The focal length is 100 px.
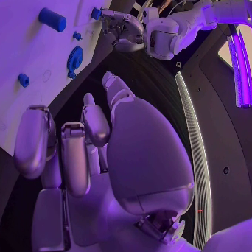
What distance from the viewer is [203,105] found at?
153.5cm

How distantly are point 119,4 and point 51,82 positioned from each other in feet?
1.18

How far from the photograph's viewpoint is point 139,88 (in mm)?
1181

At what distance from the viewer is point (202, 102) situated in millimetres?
1564

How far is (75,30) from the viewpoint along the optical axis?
0.529 feet

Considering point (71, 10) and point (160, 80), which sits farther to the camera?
point (160, 80)

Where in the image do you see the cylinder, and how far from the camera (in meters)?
(52,19), 0.068 meters

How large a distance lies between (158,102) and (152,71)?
25.97 inches

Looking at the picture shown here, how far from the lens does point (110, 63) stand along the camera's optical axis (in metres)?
1.06

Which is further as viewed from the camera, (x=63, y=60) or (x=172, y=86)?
(x=172, y=86)

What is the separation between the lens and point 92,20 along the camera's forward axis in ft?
0.61

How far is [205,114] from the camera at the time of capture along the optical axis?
142.9 cm

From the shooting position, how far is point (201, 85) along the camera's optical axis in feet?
5.62

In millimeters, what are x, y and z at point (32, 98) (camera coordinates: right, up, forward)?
(-183, 38, 136)

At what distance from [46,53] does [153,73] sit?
187.3 cm

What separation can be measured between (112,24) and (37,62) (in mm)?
226

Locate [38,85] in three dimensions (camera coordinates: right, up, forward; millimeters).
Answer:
(-169, 60, 137)

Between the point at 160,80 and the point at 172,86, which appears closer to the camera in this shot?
the point at 160,80
